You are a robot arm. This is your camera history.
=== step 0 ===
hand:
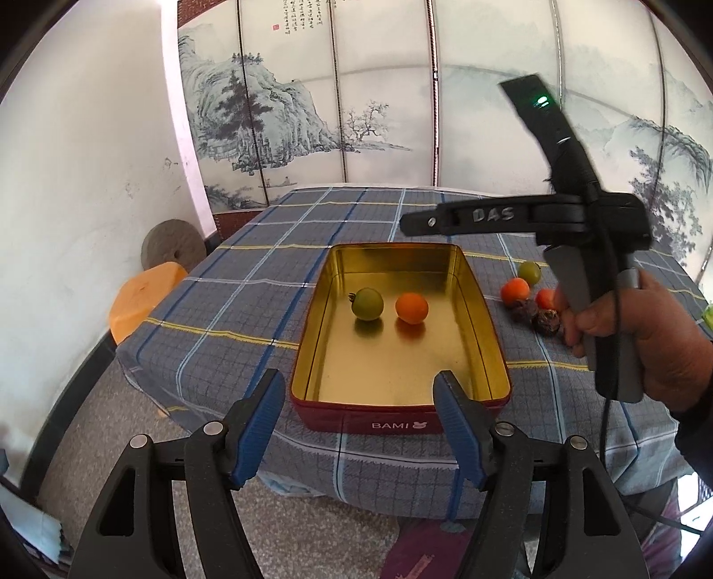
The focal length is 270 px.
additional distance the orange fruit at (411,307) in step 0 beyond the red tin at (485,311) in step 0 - 4 centimeters
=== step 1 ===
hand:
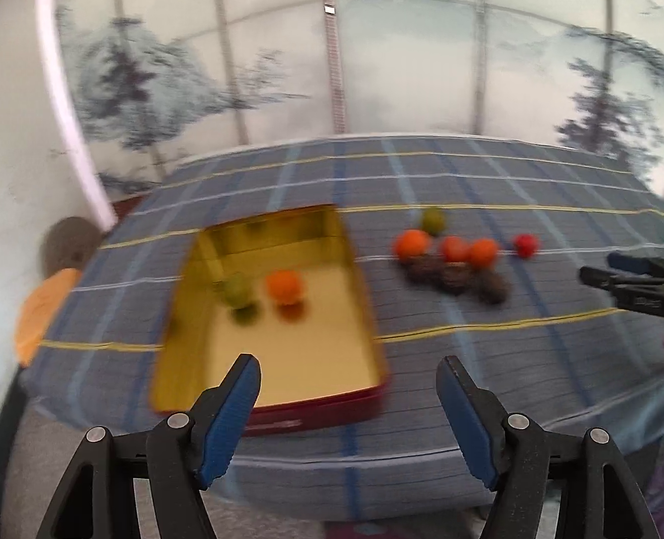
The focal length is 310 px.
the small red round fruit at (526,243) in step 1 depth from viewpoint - 31 centimeters
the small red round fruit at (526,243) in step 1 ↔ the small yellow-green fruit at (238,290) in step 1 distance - 33 centimeters
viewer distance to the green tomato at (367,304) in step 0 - 30 centimeters
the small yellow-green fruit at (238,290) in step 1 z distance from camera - 29 centimeters
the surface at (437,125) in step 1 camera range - 97 centimeters
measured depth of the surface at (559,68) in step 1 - 66 centimeters
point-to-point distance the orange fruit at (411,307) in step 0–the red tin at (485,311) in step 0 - 8 centimeters
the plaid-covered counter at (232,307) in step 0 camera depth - 36 centimeters
